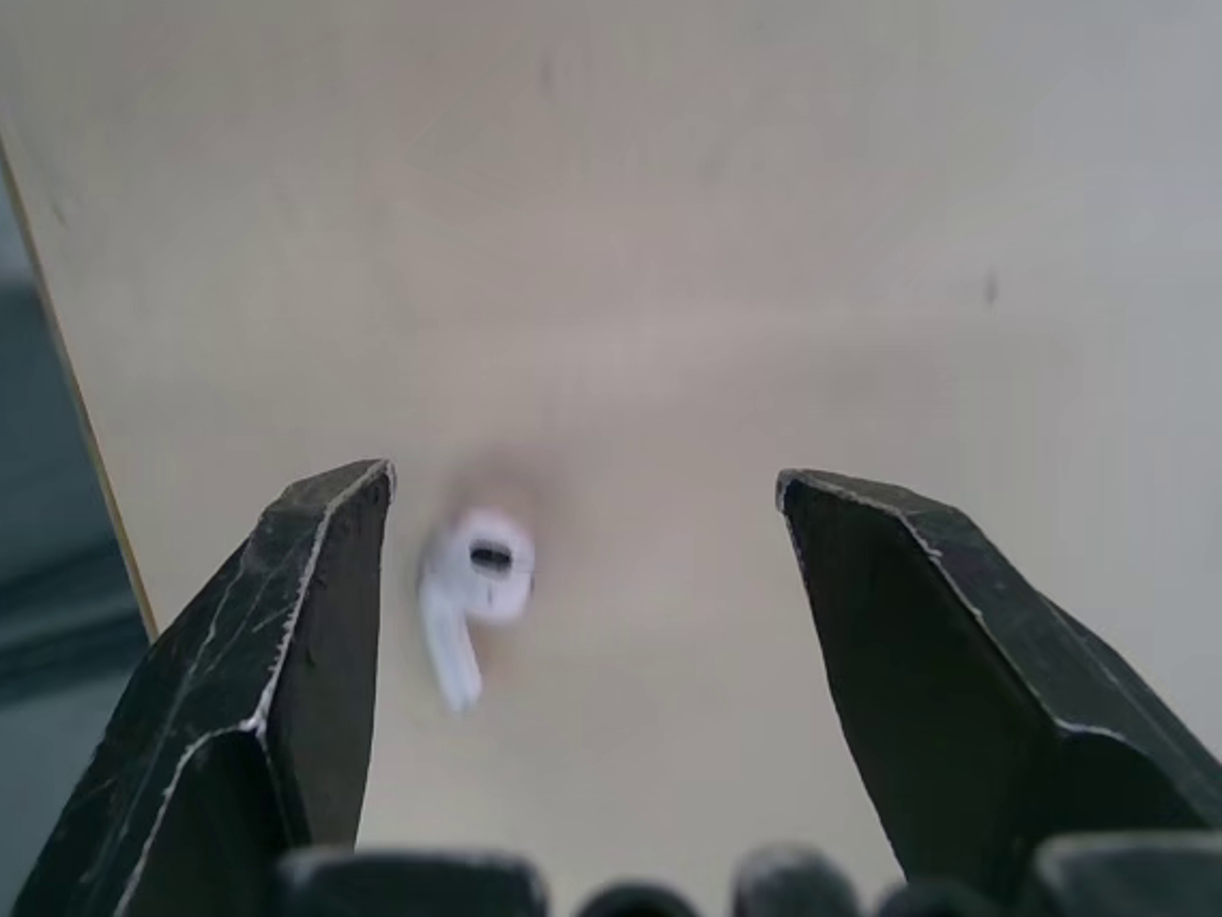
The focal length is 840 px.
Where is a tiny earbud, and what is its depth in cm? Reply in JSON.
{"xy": [475, 576], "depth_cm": 12.1}
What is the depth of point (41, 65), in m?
0.11
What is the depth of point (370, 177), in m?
0.12
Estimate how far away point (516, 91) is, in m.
0.12
